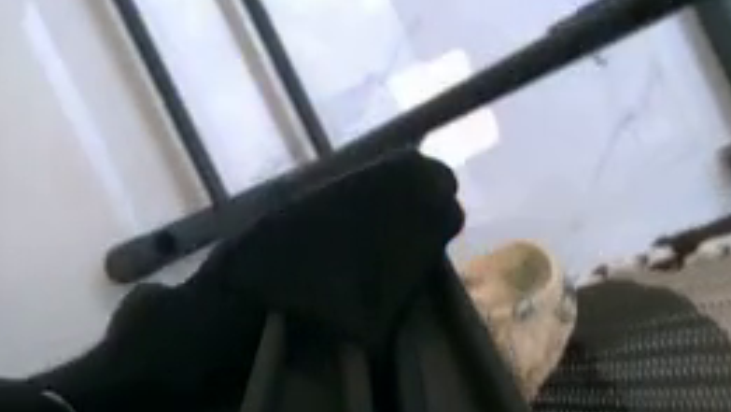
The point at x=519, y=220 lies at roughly 123.2cm from the camera.
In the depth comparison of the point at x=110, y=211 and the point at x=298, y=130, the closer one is the point at x=110, y=211.
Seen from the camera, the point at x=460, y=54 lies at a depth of 123.0cm.
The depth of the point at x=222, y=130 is 101.0cm.
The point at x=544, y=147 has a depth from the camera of 127.7cm.
